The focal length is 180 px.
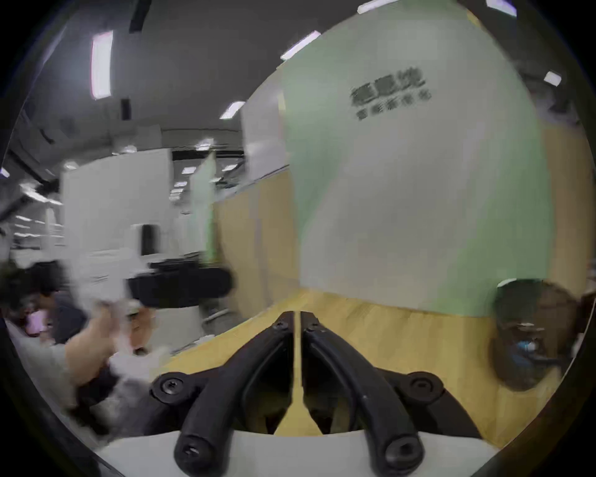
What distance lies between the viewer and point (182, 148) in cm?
421.2

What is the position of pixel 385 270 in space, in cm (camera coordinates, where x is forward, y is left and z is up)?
(59.5, -32.4, -12.0)

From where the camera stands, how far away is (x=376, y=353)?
41.3 cm

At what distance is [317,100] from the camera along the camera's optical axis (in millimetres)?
646

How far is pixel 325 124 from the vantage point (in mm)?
651

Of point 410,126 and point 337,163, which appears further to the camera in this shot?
point 337,163

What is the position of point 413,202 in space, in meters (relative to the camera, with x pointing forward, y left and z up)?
(0.491, -0.376, 0.118)

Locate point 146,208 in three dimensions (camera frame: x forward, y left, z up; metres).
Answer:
(1.177, 1.353, 0.269)

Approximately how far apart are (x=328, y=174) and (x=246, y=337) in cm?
72.0

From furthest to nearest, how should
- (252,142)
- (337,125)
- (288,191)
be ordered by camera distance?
(252,142), (288,191), (337,125)

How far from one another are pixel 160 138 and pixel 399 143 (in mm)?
6193

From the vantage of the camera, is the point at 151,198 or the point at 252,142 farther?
the point at 151,198

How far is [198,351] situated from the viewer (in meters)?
0.486

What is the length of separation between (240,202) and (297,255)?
64.0cm

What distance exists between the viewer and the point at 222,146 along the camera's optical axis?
497.7 cm

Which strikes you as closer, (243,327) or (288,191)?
(243,327)

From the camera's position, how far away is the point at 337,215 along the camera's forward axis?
2.297 feet

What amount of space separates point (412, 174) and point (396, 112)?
0.230 metres

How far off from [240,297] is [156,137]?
5.482 metres

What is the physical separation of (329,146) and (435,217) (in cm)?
49.0

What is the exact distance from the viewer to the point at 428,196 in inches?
17.73

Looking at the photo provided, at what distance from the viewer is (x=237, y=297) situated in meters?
1.547

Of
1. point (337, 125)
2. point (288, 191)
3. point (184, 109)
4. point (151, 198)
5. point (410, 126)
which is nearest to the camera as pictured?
point (410, 126)
